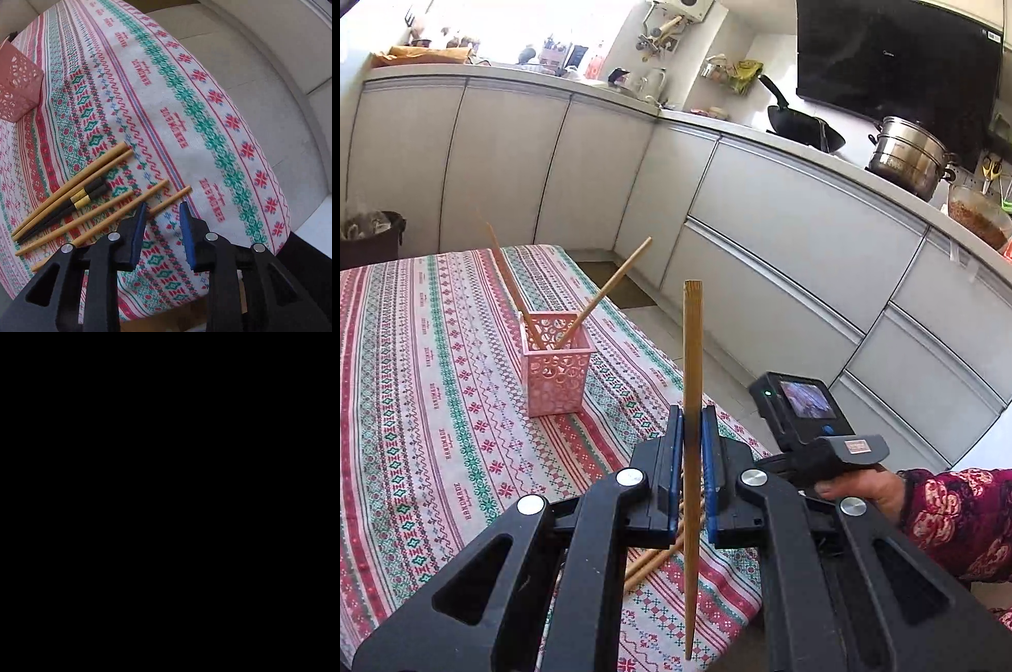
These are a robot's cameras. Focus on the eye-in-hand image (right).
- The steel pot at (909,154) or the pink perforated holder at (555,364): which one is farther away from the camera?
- the steel pot
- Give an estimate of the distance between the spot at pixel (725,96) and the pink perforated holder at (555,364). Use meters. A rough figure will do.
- ~1.81 meters
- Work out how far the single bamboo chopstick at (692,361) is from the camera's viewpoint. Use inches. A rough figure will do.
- ~4 inches
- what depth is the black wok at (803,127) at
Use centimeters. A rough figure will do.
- ~87 centimeters
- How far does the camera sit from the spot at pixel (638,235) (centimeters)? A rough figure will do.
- ~130 centimeters
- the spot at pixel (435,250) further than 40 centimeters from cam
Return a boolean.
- true
